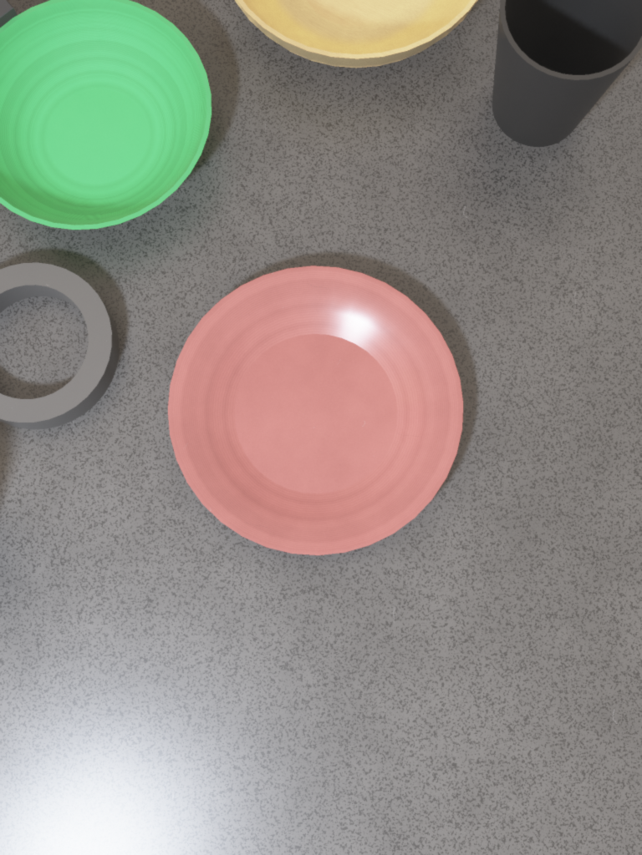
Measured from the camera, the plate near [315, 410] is 677 millimeters away.
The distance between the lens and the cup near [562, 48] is 699 millimeters.
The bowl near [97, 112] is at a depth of 716 millimeters.
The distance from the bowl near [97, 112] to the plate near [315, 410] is 259 millimeters.
